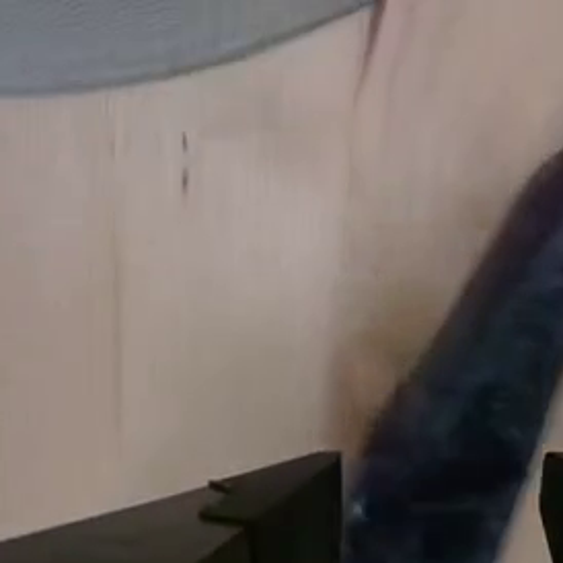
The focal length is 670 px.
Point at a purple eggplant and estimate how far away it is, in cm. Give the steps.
Position in the image: (492, 420)
Endpoints: (407, 378), (542, 432)
Size in pixels = √((542 − 407)² + (432 − 378)²) = 145 px
Physical size ≈ 3.5 cm
Depth = focal length × physical size ÷ size in pixels = 670 × 3.5 ÷ 145 = 16.2 cm
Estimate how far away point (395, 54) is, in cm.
15.5
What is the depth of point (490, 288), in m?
0.154
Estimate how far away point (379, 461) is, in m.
0.154
